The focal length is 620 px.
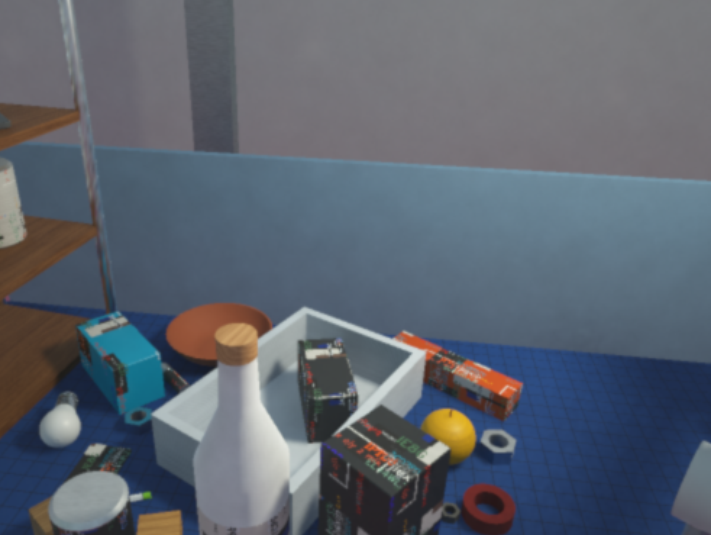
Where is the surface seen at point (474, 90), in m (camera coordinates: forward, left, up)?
(2.815, -0.531, 0.795)

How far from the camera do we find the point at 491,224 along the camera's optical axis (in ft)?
3.83

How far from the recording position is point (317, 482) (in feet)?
2.12

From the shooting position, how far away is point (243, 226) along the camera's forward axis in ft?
3.96

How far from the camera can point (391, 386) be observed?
762 mm

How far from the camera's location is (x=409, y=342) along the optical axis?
91.5cm

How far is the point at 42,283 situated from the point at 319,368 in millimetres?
824

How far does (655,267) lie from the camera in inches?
46.44

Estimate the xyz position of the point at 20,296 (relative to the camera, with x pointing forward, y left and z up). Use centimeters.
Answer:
(132.5, 74.1, -6.4)

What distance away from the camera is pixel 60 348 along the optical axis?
898mm

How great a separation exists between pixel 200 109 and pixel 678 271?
1.36 m

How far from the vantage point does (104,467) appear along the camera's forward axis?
71.2 centimetres

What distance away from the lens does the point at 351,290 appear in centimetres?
125.2

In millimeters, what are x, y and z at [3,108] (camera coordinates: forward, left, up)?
(813, 479, 217)

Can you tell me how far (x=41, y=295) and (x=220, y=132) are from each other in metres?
0.80

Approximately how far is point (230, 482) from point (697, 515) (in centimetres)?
38.3
